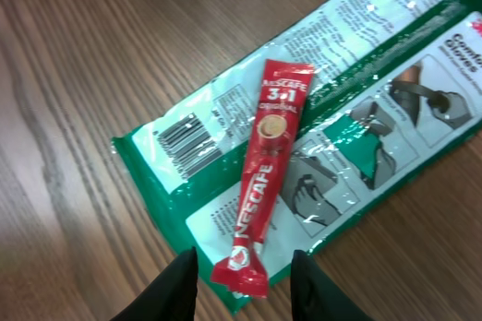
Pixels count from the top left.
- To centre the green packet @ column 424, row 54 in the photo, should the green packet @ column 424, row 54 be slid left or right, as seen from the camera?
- left
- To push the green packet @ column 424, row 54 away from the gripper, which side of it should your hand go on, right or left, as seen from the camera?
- left
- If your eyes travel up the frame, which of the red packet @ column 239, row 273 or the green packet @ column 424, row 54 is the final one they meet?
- the green packet
